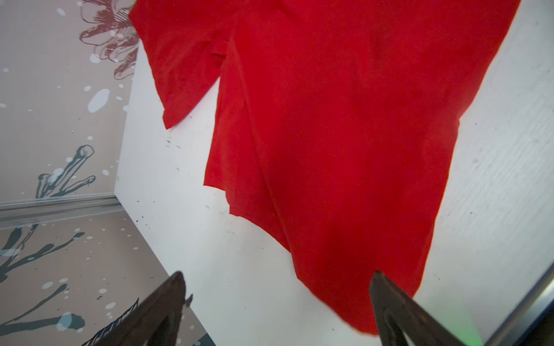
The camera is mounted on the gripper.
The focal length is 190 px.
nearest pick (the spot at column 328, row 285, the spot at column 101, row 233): the spot at column 328, row 285
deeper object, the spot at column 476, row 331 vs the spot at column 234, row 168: the spot at column 234, row 168
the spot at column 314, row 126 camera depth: 0.22 metres
